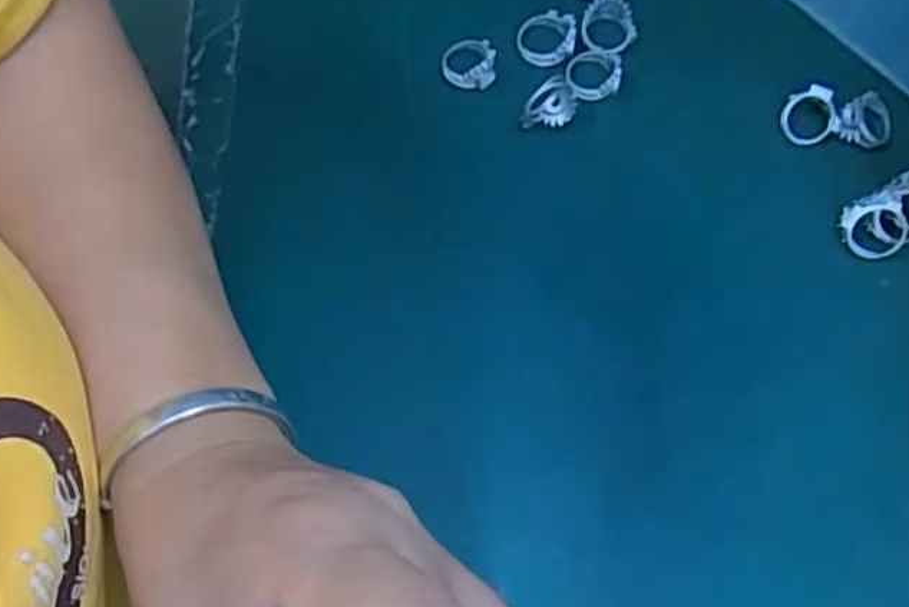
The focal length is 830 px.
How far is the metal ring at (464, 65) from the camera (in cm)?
33.5
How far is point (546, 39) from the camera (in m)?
0.334
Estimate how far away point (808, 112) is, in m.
0.326
